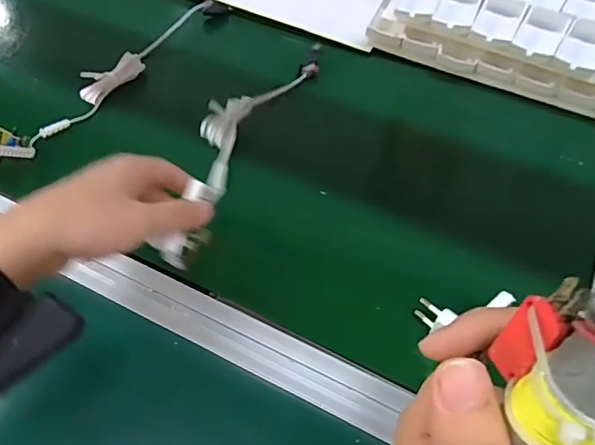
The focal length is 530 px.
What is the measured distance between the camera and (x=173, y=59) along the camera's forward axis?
614mm

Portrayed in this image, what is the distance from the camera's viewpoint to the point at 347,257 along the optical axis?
2.287ft

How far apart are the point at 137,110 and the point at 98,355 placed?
0.291 m

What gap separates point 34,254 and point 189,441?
0.861ft

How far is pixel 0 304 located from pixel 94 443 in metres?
0.186

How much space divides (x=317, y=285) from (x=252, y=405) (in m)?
0.233

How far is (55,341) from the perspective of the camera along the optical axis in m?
0.290

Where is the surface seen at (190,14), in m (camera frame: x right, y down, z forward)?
(-0.128, -0.232, 0.628)

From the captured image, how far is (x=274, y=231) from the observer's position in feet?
2.306

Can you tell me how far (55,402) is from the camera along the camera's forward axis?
391 millimetres

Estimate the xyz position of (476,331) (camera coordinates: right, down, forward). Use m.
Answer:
(0.060, 0.040, 0.195)

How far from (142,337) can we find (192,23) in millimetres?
372

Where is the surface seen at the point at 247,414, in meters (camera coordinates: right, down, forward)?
(-0.051, 0.187, 0.490)

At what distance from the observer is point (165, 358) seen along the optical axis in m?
0.466

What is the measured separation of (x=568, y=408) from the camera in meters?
0.151

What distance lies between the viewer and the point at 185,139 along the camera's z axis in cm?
62.8

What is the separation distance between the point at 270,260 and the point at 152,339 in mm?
267

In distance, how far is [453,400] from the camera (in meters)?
0.169
